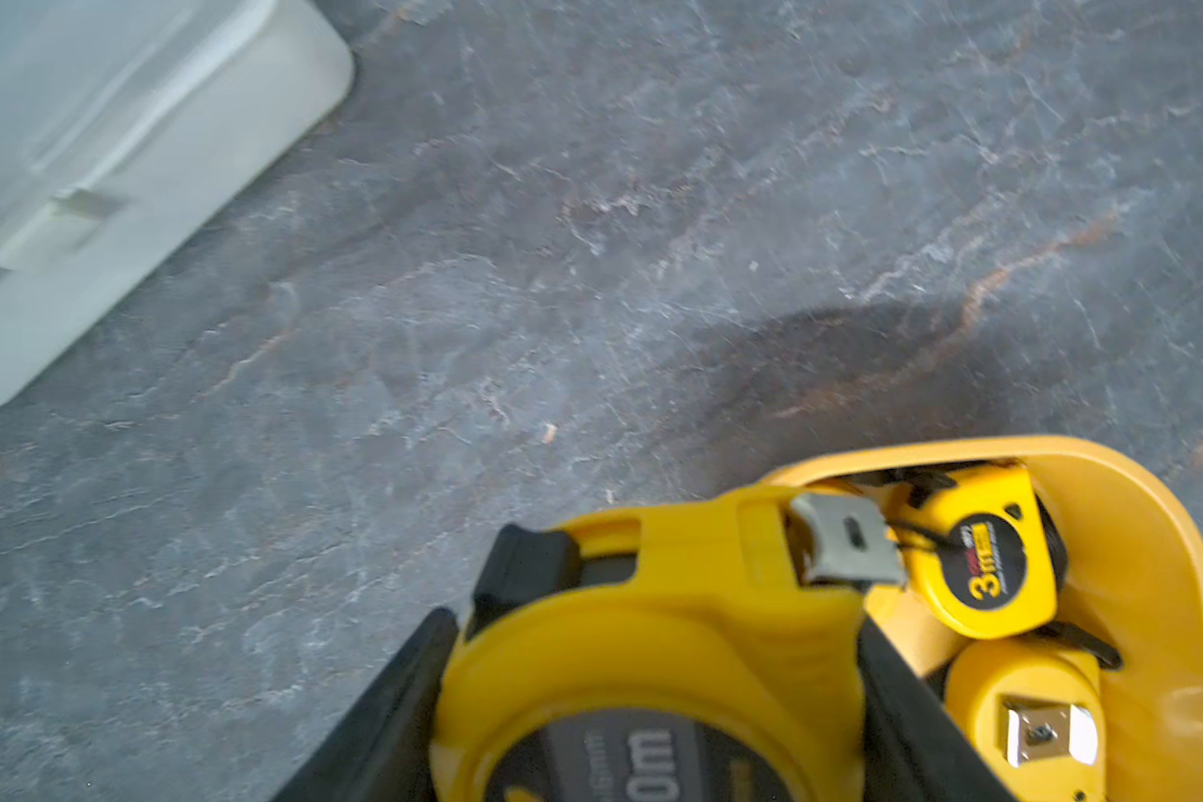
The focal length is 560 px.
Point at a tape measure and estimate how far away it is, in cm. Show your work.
Pixel: (651, 696)
Edge pixels: (447, 664), (856, 664)
Apparent size = 856 - 447 = 409 px
True size ~ 5.0 cm
Depth = focal length * true size / apparent size = 560 * 5.0 / 409 = 6.8 cm
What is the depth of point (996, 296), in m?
0.247
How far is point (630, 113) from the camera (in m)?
0.264
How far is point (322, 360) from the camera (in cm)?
26.7
